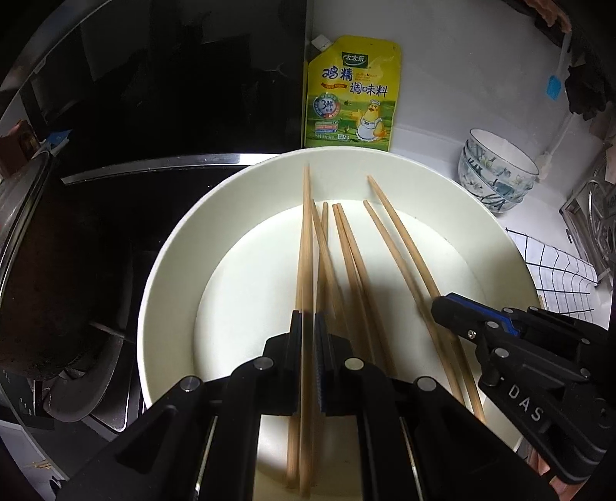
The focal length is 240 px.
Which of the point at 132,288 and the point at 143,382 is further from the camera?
the point at 132,288

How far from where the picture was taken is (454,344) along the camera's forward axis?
15.3cm

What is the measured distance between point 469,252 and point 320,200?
15.8 centimetres

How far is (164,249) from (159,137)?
0.24 metres

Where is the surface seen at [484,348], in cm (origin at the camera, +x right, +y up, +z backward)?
(8.1, -4.1, -8.0)

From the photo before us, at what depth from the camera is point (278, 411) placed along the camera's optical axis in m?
0.07

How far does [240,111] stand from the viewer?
0.23m

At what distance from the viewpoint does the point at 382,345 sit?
0.16m

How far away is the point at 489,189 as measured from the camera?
8.84 inches

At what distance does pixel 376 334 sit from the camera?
163 mm

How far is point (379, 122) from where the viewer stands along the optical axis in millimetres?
276

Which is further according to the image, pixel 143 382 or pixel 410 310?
pixel 410 310

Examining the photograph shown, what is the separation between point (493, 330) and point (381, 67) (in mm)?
316

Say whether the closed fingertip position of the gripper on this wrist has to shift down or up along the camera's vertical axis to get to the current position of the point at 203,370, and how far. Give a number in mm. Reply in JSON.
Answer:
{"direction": "down", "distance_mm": 45}

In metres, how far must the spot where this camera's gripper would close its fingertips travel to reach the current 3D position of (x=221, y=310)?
0.08

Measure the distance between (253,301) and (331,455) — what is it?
12.9cm

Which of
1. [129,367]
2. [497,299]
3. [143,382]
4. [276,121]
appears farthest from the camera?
[276,121]

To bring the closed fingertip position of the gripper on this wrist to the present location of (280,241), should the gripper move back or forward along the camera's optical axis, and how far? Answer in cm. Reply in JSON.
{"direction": "forward", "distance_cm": 7.0}

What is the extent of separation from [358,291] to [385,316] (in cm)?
2.9

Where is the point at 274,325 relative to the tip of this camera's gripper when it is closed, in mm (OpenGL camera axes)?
(-24, -14, -35)

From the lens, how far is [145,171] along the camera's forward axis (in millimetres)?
287

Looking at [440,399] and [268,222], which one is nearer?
[440,399]

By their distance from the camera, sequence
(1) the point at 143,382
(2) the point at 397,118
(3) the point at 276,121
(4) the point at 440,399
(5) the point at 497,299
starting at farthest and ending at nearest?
1. (2) the point at 397,118
2. (3) the point at 276,121
3. (5) the point at 497,299
4. (1) the point at 143,382
5. (4) the point at 440,399

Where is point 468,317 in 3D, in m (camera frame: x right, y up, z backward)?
(0.090, -0.033, -0.107)

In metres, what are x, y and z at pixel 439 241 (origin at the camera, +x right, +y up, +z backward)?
(0.133, 0.017, -0.212)

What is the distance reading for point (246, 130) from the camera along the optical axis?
255 mm

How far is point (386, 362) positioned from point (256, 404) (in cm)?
12.1
